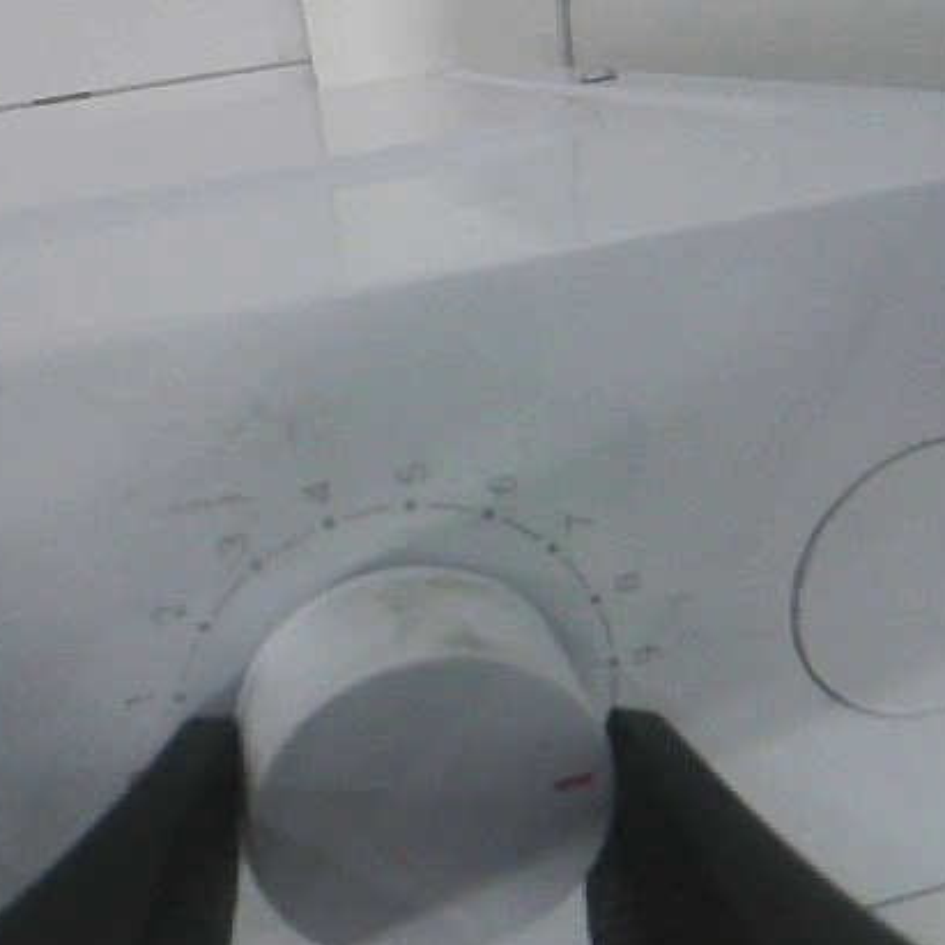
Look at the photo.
Can you tell me the distance from the gripper's fingers to the round control at (431, 757)? 15 mm
Can you tell me the distance from the gripper's fingers to the round button at (936, 569)? 66 mm
